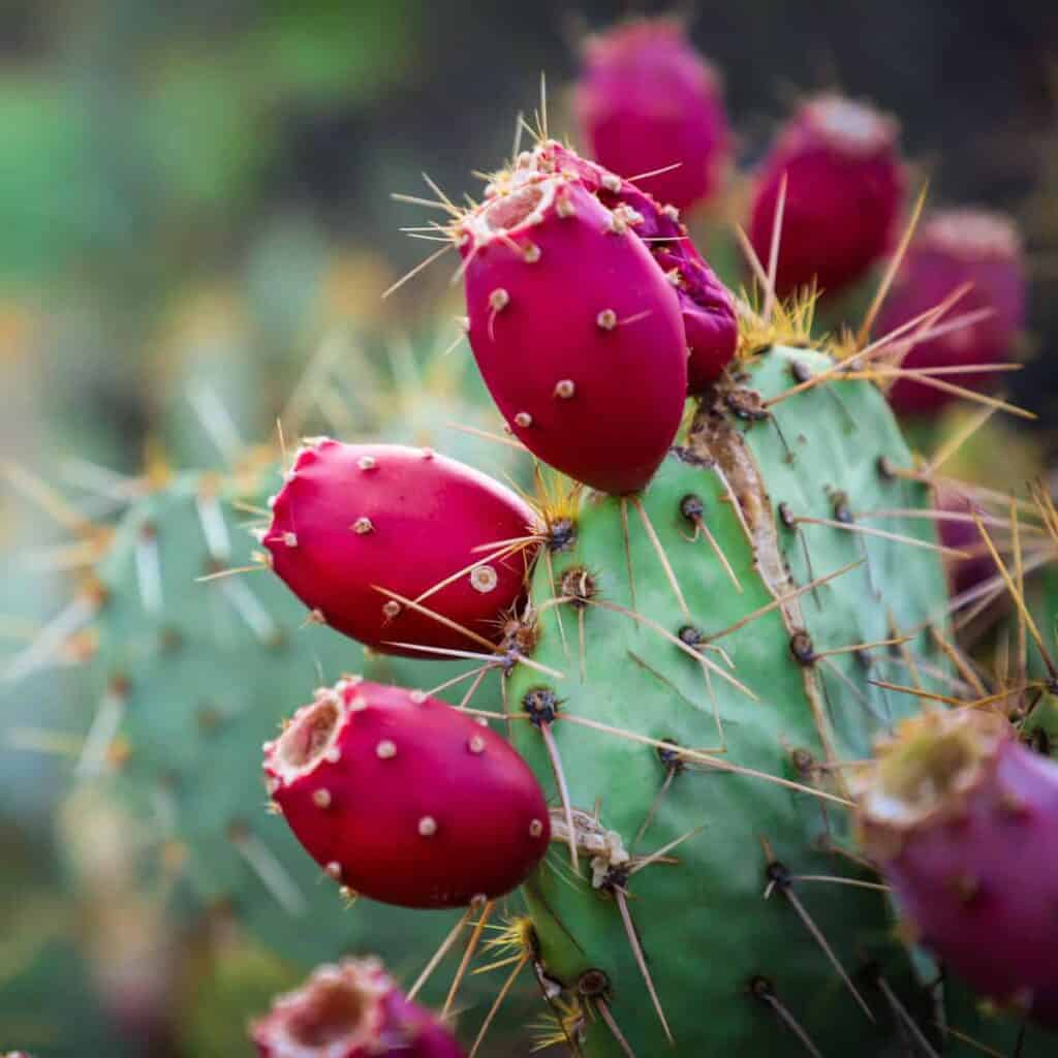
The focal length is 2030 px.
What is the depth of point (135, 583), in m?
0.563
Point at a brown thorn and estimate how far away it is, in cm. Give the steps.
Pixel: (706, 758)
Edge pixels: (560, 714), (853, 805)
Size in the image = √((853 - 560)² + (805 - 714)²) = 307 px
True size ≈ 5.7 cm
Distance = focal length · true size / size in the image = 2030 · 5.7 / 307 = 37.7 cm
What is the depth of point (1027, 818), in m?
0.293
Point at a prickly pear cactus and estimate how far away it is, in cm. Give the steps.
Pixel: (217, 706)
Edge pixels: (166, 486), (284, 956)
Size in the image = √((284 - 166)² + (956 - 486)²) = 485 px
True size ≈ 13.1 cm
Distance = focal length · true size / size in the image = 2030 · 13.1 / 485 = 54.8 cm
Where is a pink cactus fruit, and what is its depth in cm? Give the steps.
Pixel: (574, 325)
Edge pixels: (518, 164), (631, 491)
Size in the image = √((631 - 518)² + (491 - 164)²) = 346 px
True size ≈ 5.9 cm
Distance = focal length · true size / size in the image = 2030 · 5.9 / 346 = 34.6 cm
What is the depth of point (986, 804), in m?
0.294
